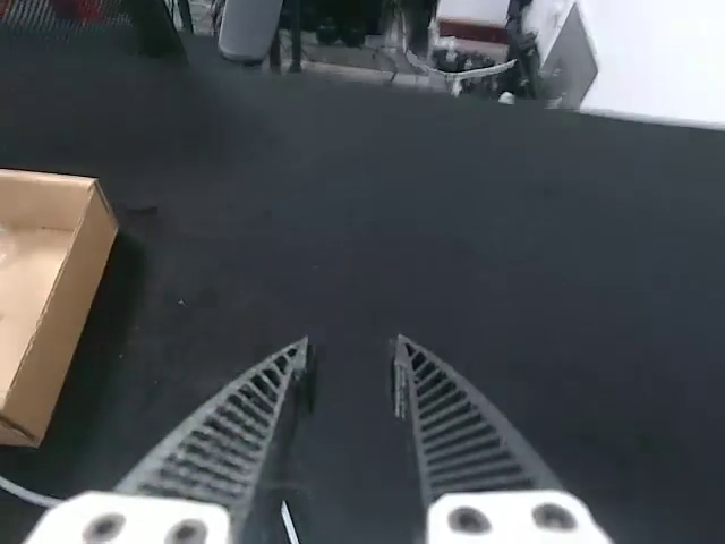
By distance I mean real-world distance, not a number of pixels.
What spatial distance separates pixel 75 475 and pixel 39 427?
0.033 m

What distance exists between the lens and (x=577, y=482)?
28.3 centimetres

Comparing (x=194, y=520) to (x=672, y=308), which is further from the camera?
(x=672, y=308)

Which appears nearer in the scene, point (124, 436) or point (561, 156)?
point (124, 436)

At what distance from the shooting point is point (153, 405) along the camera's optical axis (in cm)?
28.8

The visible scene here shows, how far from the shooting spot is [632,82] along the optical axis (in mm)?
854

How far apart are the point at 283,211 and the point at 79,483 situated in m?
0.200

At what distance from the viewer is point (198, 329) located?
0.312 meters

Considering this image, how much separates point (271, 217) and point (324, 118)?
0.335 ft

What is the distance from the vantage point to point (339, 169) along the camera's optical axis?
380 mm

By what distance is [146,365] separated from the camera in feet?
0.982

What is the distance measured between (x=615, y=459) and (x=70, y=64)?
485 mm

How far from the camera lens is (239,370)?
301 millimetres

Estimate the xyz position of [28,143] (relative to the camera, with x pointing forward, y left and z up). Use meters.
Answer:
(0.376, 0.239, 0.091)

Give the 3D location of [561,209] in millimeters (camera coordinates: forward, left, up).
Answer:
(375, -150, 43)

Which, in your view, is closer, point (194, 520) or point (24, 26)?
point (194, 520)

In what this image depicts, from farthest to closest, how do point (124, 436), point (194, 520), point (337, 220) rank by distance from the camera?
1. point (337, 220)
2. point (124, 436)
3. point (194, 520)

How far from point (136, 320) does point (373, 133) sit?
0.718 ft

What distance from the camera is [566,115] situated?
421 mm

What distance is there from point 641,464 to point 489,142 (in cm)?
24.3

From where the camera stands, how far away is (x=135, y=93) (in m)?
0.407

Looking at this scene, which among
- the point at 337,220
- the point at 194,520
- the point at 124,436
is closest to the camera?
the point at 194,520

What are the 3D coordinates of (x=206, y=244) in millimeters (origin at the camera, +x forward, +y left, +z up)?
(342, 99, 16)
